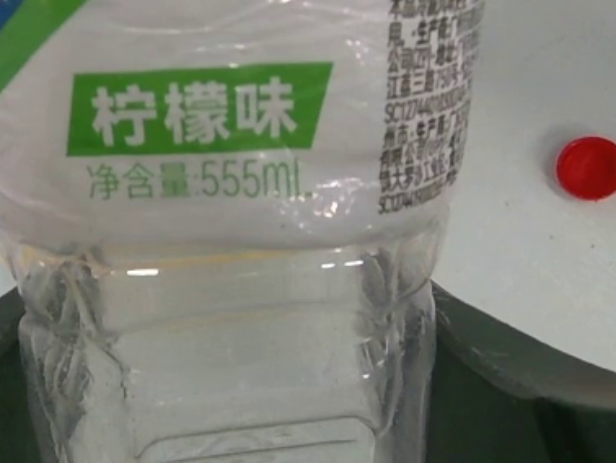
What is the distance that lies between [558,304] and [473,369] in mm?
283

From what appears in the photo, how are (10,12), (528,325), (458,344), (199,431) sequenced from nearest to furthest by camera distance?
(10,12) < (199,431) < (458,344) < (528,325)

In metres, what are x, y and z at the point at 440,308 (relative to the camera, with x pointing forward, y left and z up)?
(0.109, -0.022, -0.013)

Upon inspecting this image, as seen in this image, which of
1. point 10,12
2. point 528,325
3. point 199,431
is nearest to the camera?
point 10,12

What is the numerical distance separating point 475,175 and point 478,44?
0.074m

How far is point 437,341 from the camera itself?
0.100 meters

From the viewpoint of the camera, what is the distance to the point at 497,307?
1.164ft

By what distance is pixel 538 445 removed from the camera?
68 mm

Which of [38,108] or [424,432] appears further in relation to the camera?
[424,432]

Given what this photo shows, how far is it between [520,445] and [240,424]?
3.0 centimetres

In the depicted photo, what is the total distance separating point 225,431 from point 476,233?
1.001ft

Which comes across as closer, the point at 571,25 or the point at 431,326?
the point at 431,326

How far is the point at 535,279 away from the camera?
13.78 inches

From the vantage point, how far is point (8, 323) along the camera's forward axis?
0.096 meters

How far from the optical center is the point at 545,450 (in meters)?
0.067

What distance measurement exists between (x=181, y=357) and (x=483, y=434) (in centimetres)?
4.0

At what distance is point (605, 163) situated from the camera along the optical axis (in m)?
0.340

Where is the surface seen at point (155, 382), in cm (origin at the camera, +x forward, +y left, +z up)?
(6.9, 1.7, -1.6)

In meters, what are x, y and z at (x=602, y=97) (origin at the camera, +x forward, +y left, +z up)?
(0.345, -0.153, 0.071)

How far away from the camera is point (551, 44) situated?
35.3cm

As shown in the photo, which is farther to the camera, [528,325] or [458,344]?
[528,325]

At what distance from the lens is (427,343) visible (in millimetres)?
105

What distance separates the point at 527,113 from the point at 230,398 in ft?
1.056
